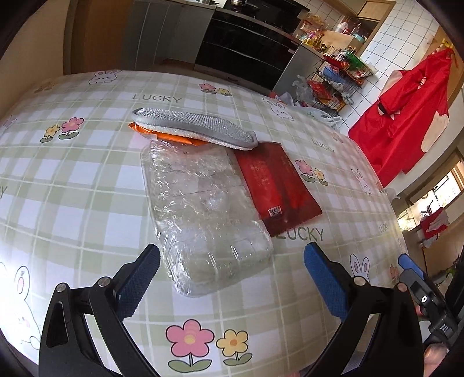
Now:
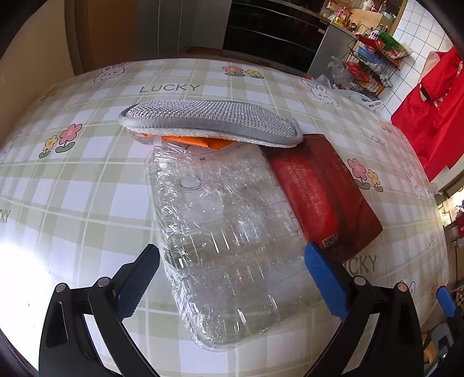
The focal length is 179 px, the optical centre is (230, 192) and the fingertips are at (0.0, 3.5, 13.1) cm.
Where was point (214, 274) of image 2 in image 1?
[192, 226]
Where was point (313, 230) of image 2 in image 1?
[262, 204]
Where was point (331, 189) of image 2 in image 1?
[279, 179]
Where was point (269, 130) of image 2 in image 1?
[233, 136]
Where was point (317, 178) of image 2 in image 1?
[270, 171]
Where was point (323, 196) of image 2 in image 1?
[272, 184]
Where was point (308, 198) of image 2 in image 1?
[261, 184]
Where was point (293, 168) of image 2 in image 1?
[251, 163]
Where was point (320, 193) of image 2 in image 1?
[270, 182]
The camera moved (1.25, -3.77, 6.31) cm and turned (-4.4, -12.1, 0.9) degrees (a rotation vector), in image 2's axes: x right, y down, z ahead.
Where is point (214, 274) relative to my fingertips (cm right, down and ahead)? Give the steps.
Same point in image 1: (192, 226)
Lens distortion: too large to triangulate
Estimated depth: about 12.1 cm
Right of the camera: about -1.2 cm
Down from the camera: about 6.0 cm
From the fingertips = (right, down, depth) - fingertips = (-1.2, 6.0, 12.1) - (0.0, 3.5, 13.1) = (-1.2, 2.5, -1.0) cm
Would closing now pinch that exact spot? no
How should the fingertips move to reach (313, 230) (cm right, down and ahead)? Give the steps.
Same point in image 1: (262, 204)
Lens distortion: too large to triangulate
Estimated depth: about 13.9 cm
Right of the camera: about 7.0 cm
Down from the camera: about 3.2 cm
From the fingertips = (right, down, depth) - fingertips = (7.0, 3.2, 13.9) - (0.0, 3.5, 13.1) = (7.0, -0.3, 0.8) cm
Would closing now pinch that exact spot? no
